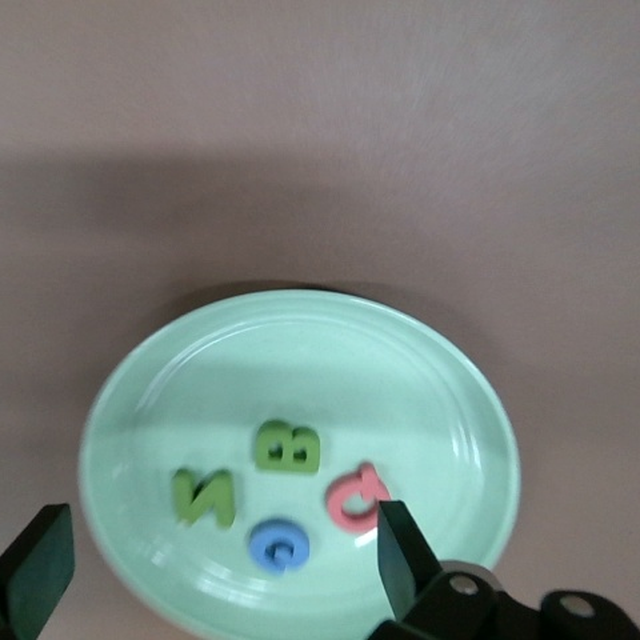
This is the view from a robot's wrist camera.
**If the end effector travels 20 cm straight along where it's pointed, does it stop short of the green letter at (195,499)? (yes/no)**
no

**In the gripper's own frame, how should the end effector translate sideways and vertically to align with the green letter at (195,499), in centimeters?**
Move 2.1 cm to the left and 4.2 cm down.

